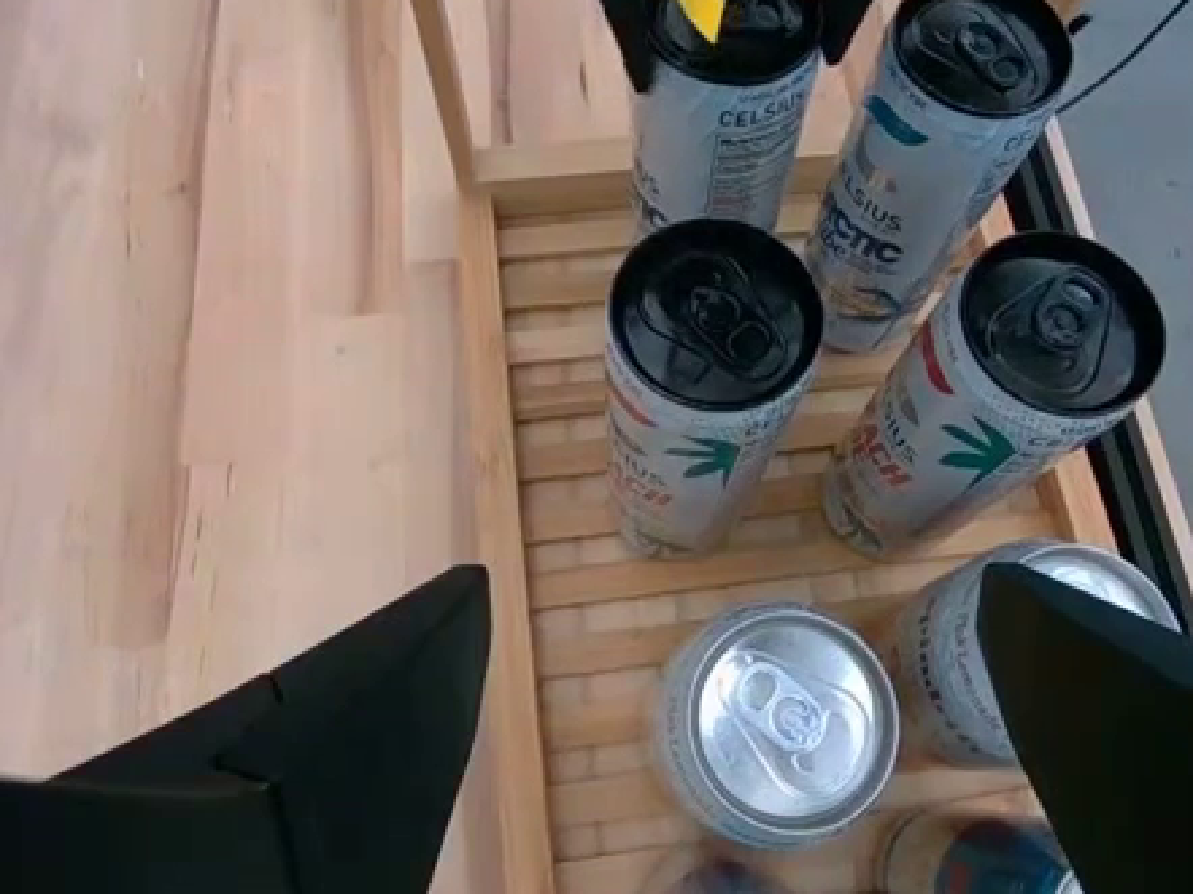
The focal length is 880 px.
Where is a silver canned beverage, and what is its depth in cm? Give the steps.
Location: (719, 112)
Opposite edges: (635, 98), (808, 103)
Span in the image = √((808 - 635)² + (103 - 98)²) = 173 px
Actual span ≈ 5.1 cm
Distance = focal length · actual span / span in the image = 880 · 5.1 / 173 = 25.9 cm
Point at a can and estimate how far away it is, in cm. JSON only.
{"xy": [973, 71], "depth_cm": 26.1}
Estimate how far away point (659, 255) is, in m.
0.23
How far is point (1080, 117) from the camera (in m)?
1.46
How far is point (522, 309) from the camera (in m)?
0.40
